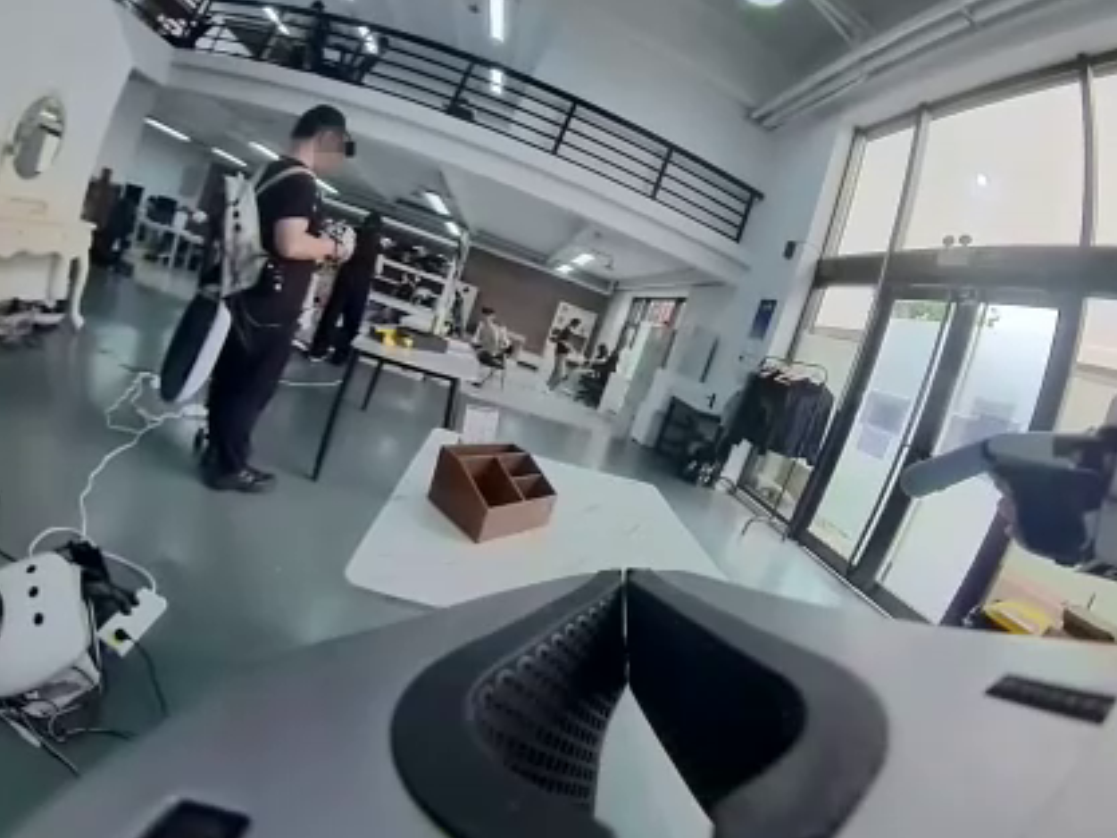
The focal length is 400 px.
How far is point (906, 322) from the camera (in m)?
2.984
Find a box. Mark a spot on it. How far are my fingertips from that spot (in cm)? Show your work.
Where the fingertips would meet: at (643, 559), depth: about 11.0 cm
Box: at (488, 480), depth: about 77.1 cm
Forward = object depth - fingertip depth = 77.1 - 11.0 = 66.1 cm
Right of the fingertips: about -25.9 cm
Down from the fingertips: about 16.0 cm
Total distance = sqrt(forward^2 + right^2 + down^2) = sqrt(66.1^2 + (-25.9)^2 + 16.0^2) = 72.8 cm
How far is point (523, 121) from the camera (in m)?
4.254
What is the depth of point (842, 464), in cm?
318.4
